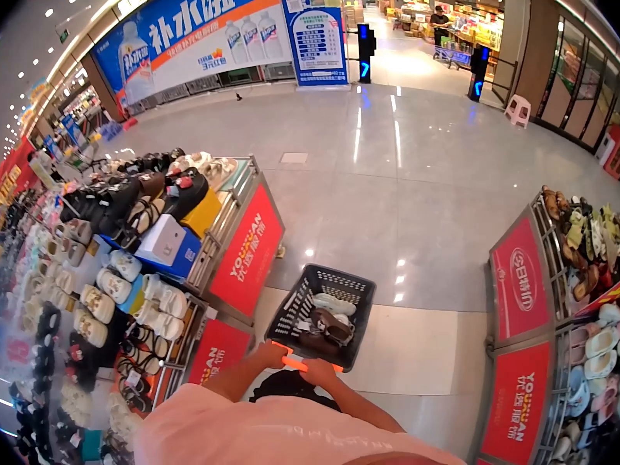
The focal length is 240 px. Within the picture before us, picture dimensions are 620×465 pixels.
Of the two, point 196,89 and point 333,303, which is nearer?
point 333,303

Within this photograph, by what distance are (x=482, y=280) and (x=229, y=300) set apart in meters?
1.825

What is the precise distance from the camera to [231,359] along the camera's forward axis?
115.7 centimetres

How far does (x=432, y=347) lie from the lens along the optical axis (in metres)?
1.292

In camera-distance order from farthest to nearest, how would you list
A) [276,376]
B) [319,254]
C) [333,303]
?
[319,254]
[333,303]
[276,376]

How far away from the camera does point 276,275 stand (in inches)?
69.20

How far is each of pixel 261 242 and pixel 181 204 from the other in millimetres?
665

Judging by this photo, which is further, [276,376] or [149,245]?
[276,376]

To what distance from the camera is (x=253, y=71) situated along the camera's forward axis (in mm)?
3818

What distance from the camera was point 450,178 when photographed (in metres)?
1.919

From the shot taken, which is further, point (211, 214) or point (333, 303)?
point (333, 303)

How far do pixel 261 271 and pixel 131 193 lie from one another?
0.943 metres

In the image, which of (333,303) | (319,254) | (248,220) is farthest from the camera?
(319,254)

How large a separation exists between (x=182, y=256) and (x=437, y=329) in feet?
5.157

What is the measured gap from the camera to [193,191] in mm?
847

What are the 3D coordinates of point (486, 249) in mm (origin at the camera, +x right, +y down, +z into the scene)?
(1489, 143, 1602)

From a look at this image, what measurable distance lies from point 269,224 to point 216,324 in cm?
71.2

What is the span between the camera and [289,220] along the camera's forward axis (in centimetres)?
202.3

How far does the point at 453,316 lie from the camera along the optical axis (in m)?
1.415

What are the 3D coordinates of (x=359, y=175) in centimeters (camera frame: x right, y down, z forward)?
(46.7, -53.6, 216.2)

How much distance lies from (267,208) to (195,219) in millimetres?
574

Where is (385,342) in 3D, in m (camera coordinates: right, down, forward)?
(0.472, 0.686, 1.328)

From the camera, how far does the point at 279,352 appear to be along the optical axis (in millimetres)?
659
